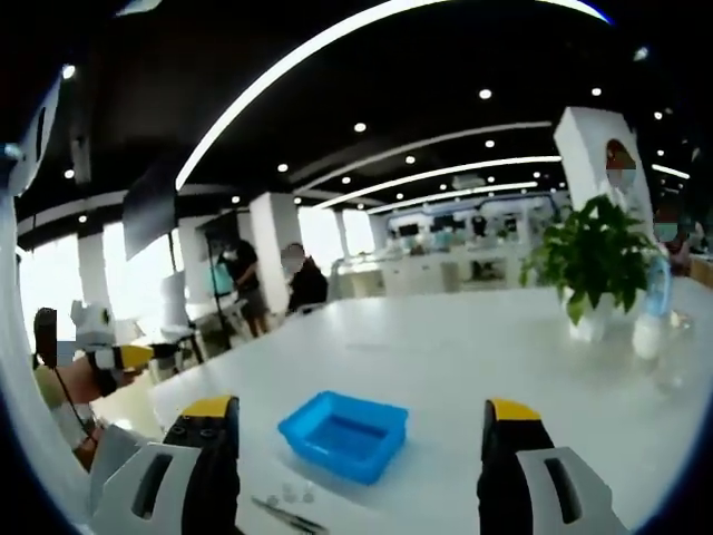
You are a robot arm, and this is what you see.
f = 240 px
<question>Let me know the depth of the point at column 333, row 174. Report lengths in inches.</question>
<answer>146.3 inches.</answer>
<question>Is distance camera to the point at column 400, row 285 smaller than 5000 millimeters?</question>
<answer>Yes.</answer>
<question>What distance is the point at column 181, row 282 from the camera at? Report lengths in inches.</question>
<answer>27.9 inches.</answer>
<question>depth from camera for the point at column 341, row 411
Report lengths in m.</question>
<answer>0.370 meters.</answer>
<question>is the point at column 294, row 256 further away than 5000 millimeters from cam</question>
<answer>No.</answer>
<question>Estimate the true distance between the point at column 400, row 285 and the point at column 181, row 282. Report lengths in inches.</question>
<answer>94.1 inches.</answer>
